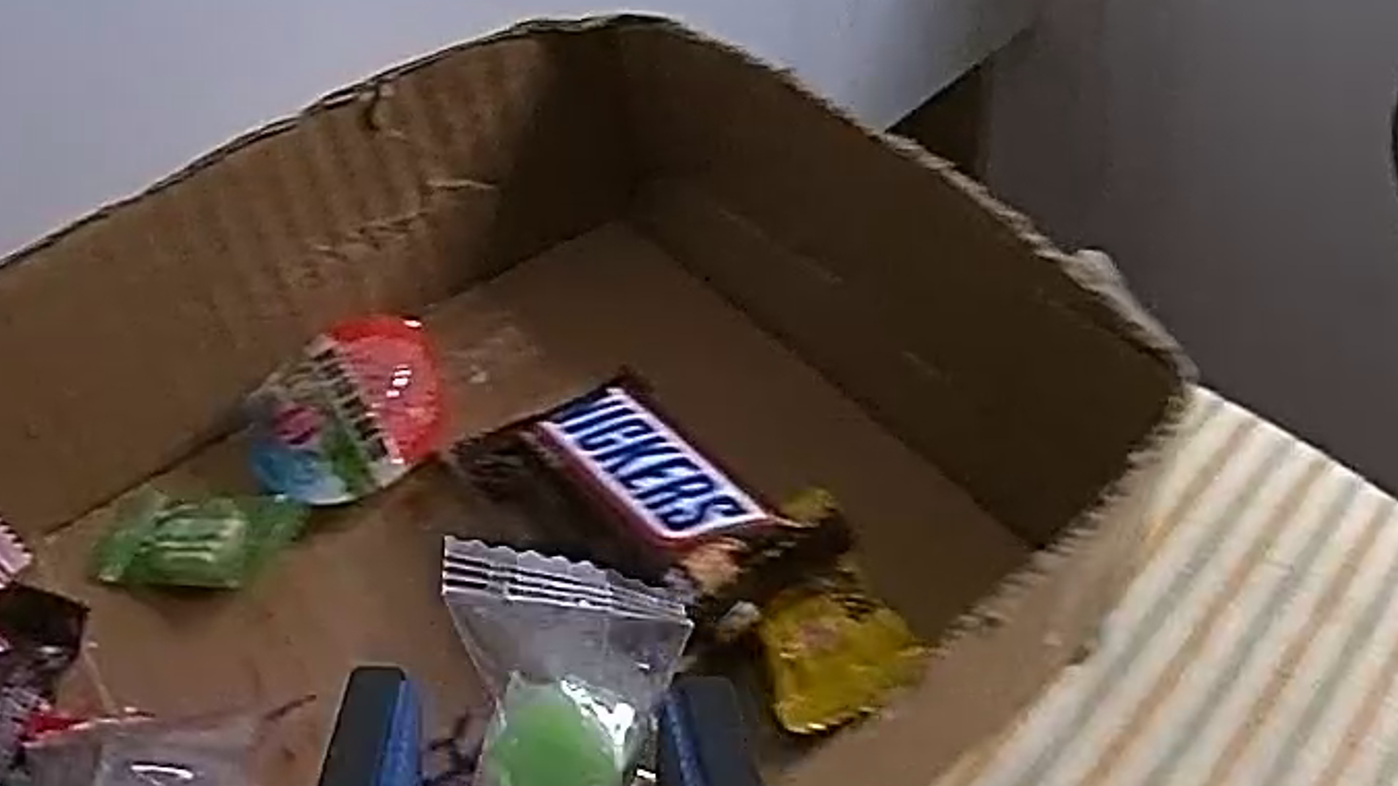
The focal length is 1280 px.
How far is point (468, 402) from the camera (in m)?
0.270
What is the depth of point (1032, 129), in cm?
61.2
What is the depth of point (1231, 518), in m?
0.226
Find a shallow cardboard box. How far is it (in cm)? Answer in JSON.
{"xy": [929, 240], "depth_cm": 22.3}
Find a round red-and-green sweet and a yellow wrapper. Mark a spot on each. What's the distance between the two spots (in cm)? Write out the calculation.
Round red-and-green sweet: at (352, 408), depth ≈ 25.3 cm
Yellow wrapper: at (834, 644), depth ≈ 20.5 cm
Gap across the image ≈ 9.4 cm
Depth gap = 25.3 - 20.5 = 4.8 cm
Total distance = √(gap across the image² + depth gap²) = √(9.4² + 4.8²) = 10.6 cm
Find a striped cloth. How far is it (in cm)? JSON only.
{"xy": [1343, 778], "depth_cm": 18.3}
